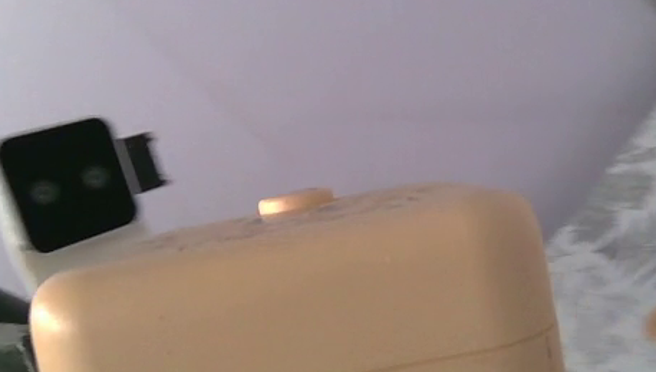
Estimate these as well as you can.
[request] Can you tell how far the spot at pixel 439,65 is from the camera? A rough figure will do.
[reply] 70 cm
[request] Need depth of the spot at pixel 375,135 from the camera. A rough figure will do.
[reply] 69 cm
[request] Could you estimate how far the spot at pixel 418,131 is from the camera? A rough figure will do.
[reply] 70 cm
